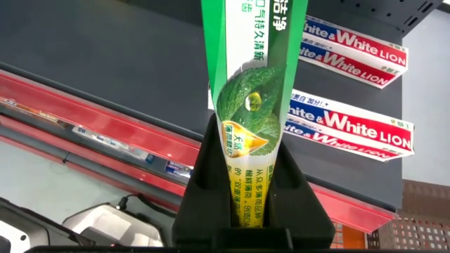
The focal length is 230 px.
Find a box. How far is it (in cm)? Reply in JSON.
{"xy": [368, 59], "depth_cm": 26.9}
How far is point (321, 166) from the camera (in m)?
0.25
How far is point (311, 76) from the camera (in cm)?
29.5
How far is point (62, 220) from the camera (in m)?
1.01
